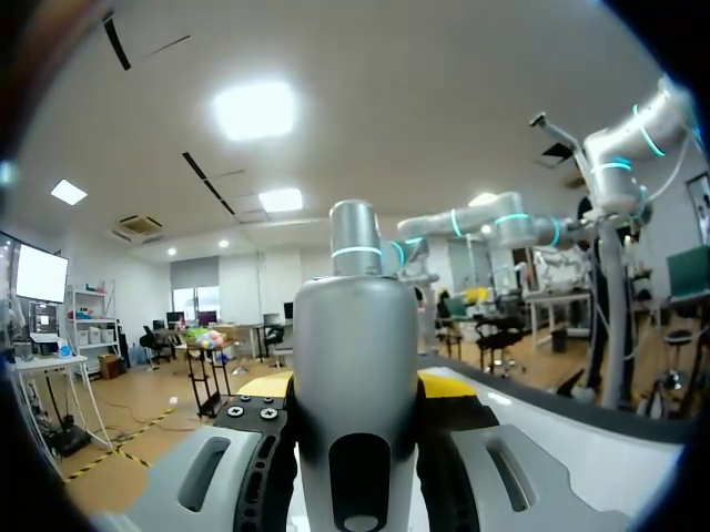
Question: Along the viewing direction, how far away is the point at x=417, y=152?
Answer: 2.47 meters

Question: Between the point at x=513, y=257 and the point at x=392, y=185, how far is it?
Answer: 4.49 meters

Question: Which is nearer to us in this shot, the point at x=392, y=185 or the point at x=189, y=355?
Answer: the point at x=189, y=355

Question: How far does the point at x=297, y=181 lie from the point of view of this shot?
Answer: 2.83 meters

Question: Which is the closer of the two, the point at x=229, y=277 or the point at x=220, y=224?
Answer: the point at x=220, y=224

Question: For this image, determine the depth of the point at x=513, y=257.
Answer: 5.56 meters

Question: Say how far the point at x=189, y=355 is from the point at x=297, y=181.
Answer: 2.45 meters

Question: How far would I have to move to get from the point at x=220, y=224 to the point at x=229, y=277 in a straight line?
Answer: 1.78 meters

